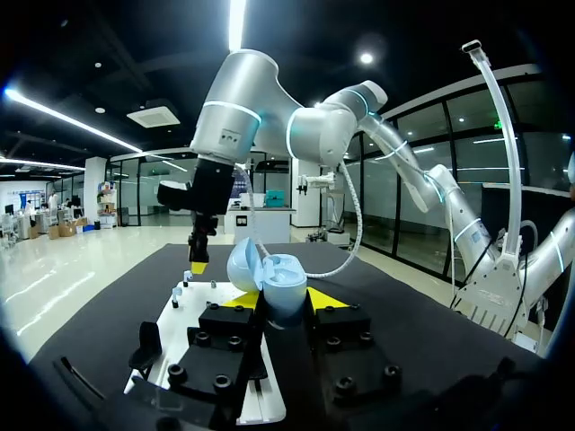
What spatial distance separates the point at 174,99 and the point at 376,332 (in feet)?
11.15

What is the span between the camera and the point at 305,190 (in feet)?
9.78

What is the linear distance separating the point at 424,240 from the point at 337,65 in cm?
247.6

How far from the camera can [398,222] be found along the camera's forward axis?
247.7 cm

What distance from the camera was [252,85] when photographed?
0.22m

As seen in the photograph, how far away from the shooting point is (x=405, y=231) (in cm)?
234.4

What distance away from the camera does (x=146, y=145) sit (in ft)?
11.36

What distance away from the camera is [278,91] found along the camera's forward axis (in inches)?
10.13

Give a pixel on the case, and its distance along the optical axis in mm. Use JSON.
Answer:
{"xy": [286, 285], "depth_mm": 101}

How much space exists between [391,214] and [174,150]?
4976mm

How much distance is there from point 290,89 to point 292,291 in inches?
116.97

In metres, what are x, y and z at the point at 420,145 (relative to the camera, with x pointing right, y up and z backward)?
(1.801, 1.014, -2.042)

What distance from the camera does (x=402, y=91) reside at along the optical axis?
187.0cm

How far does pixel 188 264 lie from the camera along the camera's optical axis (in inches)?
18.07

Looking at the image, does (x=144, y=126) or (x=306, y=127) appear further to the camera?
(x=144, y=126)

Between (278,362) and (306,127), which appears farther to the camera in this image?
(306,127)

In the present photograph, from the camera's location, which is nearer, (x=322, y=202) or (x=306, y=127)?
(x=306, y=127)

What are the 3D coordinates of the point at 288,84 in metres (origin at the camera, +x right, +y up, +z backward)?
(-0.025, 1.915, -2.219)
